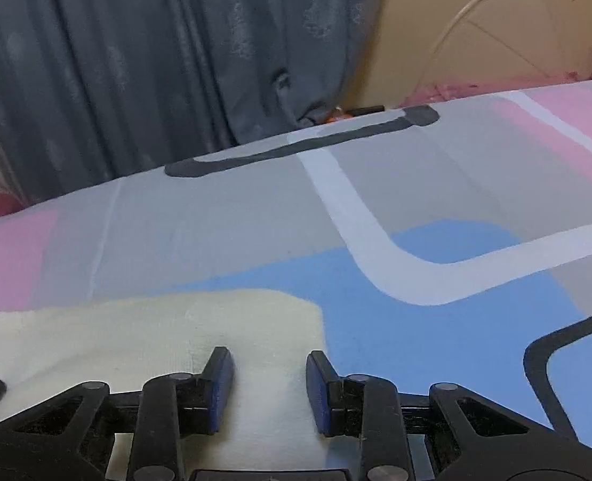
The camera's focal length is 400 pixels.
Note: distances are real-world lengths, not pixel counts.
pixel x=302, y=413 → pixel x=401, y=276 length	9.9 cm
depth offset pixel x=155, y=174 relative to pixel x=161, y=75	-72.2 cm
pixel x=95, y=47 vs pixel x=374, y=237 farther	pixel x=95, y=47
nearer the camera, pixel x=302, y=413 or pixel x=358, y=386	pixel x=358, y=386
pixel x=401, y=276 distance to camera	19.9 cm
